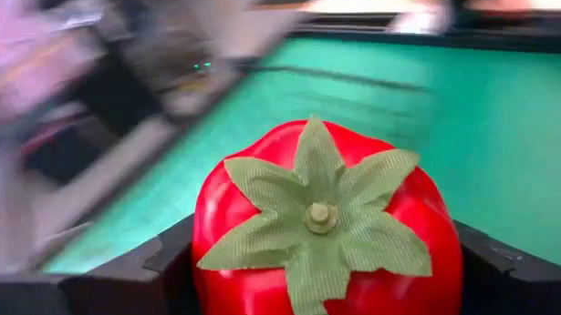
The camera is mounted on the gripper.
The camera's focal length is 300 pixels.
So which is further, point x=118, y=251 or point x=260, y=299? point x=118, y=251
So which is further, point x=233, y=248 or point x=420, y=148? point x=420, y=148
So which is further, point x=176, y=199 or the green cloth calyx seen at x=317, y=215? point x=176, y=199
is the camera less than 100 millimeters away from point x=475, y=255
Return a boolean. true
